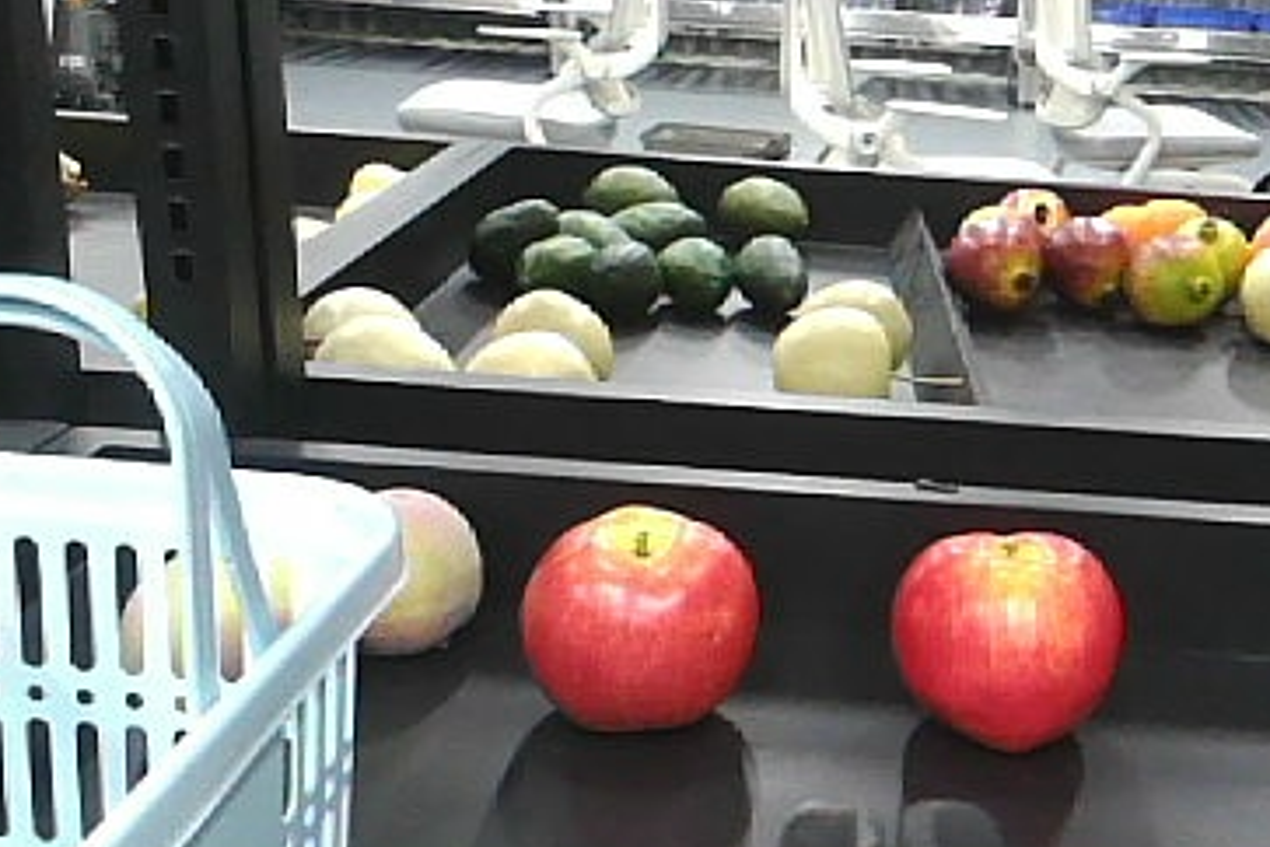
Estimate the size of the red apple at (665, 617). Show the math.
Real size ≈ 9.6 cm
Edge pixels: (523, 617), (757, 617)
Size in pixels = 757 - 523 = 234 px
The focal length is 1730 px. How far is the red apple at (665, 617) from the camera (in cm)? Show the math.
Depth = focal length * real size / size in pixels = 1730 * 9.6 / 234 = 71.0 cm
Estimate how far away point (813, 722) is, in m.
0.755
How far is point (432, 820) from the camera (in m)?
0.663
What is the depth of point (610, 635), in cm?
69.2
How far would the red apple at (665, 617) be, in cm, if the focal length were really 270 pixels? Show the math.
Depth = focal length * real size / size in pixels = 270 * 9.6 / 234 = 11.1 cm
